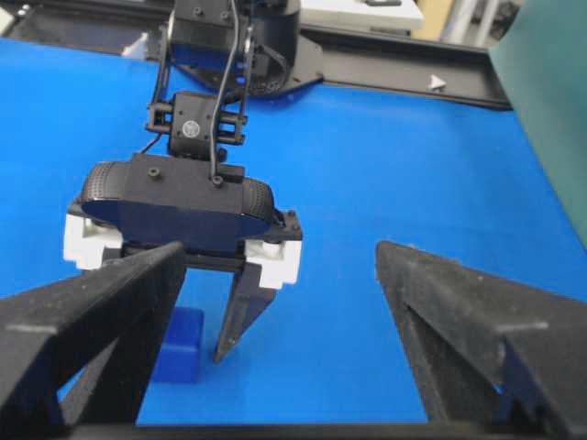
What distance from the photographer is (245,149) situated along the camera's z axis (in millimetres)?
623

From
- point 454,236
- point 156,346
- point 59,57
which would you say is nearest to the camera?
point 156,346

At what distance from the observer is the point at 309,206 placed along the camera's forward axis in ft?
1.879

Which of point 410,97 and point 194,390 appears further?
point 410,97

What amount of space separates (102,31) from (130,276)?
748 mm

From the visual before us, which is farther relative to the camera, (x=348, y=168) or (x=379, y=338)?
(x=348, y=168)

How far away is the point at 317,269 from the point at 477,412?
397 millimetres

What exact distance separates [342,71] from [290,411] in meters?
0.496

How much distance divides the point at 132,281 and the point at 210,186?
18.1 cm

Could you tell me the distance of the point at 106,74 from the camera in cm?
68.5

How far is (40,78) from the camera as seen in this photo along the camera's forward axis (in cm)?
65.5

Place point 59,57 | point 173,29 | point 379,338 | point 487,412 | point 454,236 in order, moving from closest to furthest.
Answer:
point 487,412, point 173,29, point 379,338, point 454,236, point 59,57

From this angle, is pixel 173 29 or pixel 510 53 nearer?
pixel 173 29

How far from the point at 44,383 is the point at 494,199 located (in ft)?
1.982

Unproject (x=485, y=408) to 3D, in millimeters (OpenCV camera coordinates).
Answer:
(37, 35, 113)

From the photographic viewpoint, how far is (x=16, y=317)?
0.094 metres

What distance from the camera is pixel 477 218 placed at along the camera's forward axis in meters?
0.602

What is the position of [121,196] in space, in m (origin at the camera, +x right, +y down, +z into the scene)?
(-0.080, -0.015, 0.284)

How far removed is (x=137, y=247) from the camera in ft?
1.074

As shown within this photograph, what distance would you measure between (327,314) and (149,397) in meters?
0.154

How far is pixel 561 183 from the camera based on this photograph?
65.2cm

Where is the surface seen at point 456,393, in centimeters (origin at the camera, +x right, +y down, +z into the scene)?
(3.3, 3.3, 11.8)

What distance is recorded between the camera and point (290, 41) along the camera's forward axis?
2.309ft
